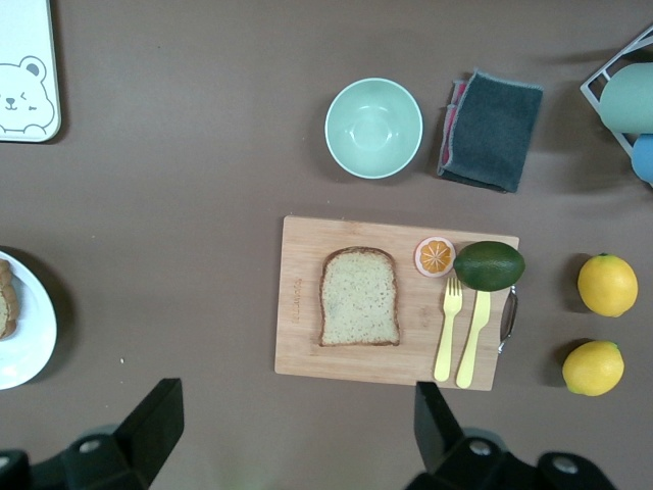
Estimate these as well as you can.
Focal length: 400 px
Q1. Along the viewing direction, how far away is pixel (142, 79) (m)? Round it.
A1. Somewhere near 0.53 metres.

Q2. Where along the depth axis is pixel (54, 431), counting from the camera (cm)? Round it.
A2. Somewhere near 64 centimetres.

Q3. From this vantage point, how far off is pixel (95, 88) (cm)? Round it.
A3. It's about 54 centimetres away.

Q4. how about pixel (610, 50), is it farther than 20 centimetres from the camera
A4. yes

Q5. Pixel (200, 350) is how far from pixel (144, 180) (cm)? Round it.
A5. About 27 centimetres, straight-line.

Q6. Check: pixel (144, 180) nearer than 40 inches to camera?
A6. yes

